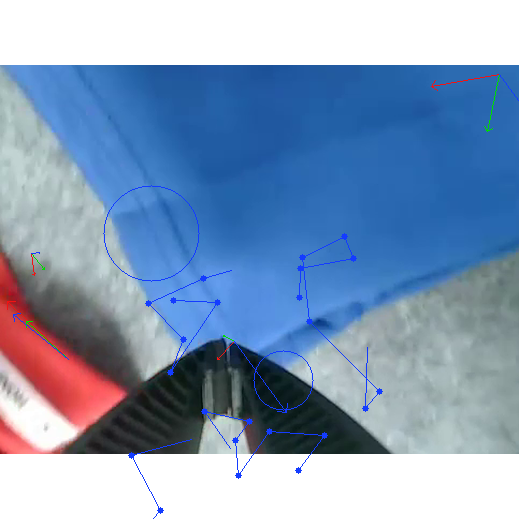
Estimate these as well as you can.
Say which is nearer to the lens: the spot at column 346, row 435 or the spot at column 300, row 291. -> the spot at column 346, row 435
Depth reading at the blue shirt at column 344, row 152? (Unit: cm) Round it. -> 16 centimetres
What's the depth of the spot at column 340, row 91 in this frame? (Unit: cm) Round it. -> 16 centimetres
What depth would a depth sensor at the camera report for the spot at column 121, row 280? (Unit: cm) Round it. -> 18 centimetres
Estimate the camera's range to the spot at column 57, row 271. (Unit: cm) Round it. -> 18 centimetres
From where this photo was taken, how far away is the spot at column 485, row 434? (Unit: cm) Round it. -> 20 centimetres
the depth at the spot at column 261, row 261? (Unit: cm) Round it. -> 17 centimetres
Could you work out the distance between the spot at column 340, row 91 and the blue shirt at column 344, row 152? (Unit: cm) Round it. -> 2 centimetres
